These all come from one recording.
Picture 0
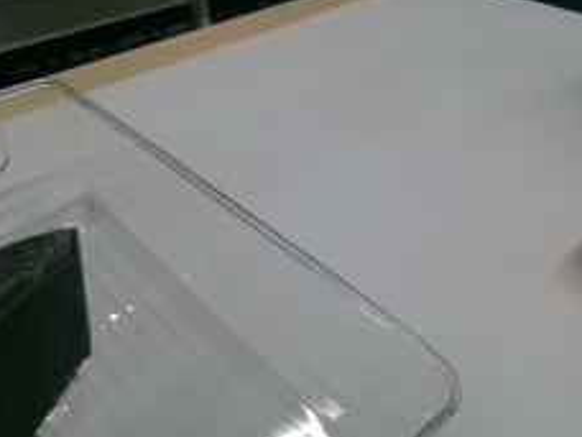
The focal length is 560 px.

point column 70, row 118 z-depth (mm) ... 298
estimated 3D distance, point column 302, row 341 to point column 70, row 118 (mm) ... 177
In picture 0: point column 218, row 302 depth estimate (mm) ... 275
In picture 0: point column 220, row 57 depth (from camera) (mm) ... 499
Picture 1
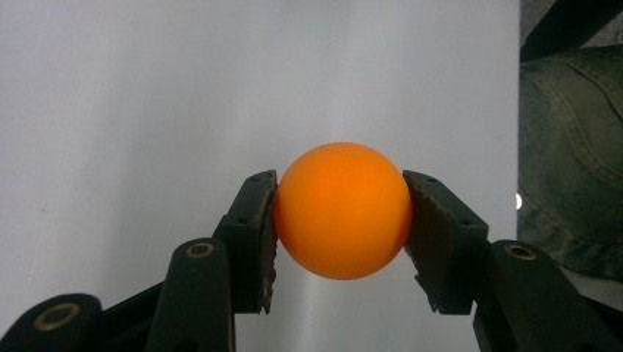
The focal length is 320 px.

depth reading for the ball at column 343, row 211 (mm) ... 72
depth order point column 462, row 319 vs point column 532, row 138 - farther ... point column 532, row 138
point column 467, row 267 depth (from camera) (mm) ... 66
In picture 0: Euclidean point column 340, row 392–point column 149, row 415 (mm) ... 78
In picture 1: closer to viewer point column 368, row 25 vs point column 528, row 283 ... point column 528, row 283
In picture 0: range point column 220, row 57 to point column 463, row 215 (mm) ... 278
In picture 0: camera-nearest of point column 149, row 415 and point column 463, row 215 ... point column 149, row 415
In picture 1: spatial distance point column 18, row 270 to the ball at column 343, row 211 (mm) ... 189
